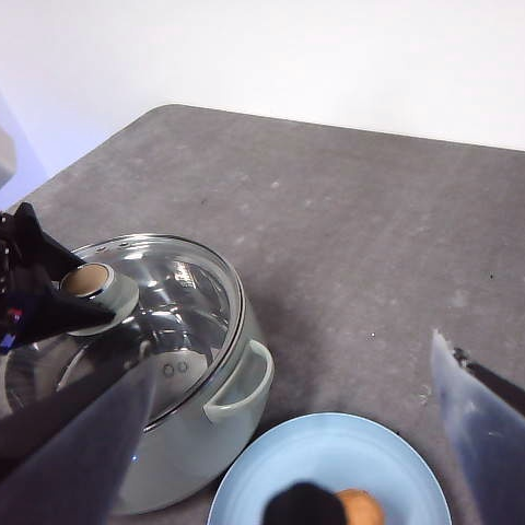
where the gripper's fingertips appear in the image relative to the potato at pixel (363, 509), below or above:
above
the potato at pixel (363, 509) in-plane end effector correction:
right by 51 millimeters / down by 239 millimeters
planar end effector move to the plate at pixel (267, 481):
left by 26 millimeters / down by 279 millimeters
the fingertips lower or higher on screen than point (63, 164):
lower
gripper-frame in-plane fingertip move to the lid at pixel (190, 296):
left by 116 millimeters / down by 163 millimeters
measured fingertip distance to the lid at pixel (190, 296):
430 millimeters
